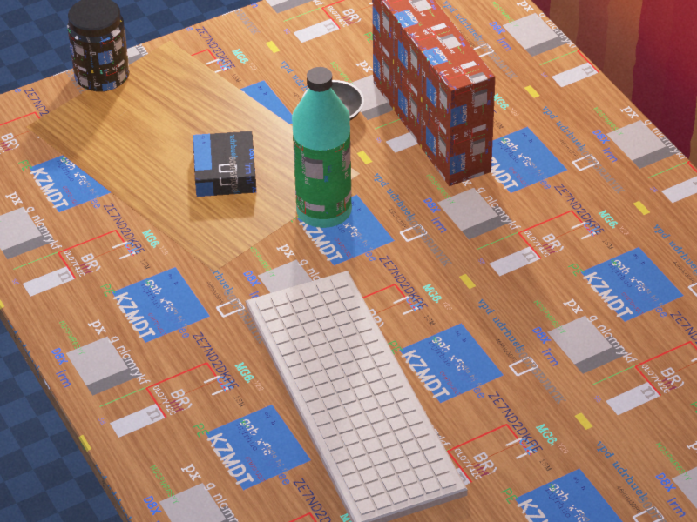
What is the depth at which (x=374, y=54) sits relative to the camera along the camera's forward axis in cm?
277.9

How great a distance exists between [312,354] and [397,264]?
0.623ft

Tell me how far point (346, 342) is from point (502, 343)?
18.2 centimetres

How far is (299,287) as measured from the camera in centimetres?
254.2

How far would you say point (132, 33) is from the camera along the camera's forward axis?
4.04m

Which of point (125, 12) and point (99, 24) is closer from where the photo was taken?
point (99, 24)

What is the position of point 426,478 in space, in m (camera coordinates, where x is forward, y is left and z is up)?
(2.335, -0.085, -0.237)

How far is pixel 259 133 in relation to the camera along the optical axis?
2.75 metres

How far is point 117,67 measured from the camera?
2790 millimetres

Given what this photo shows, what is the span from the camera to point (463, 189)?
2675mm

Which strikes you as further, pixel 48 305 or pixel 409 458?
pixel 48 305

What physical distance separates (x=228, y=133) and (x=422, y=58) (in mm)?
273

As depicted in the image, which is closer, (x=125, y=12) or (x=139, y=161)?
(x=139, y=161)

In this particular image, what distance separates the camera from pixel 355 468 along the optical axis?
2.35 m

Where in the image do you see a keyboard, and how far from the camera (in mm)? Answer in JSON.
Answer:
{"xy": [355, 400], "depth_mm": 2415}

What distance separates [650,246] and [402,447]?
1.462ft

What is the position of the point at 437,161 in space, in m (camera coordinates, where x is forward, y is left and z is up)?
(2.686, -0.112, 0.125)

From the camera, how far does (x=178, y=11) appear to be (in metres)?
4.09
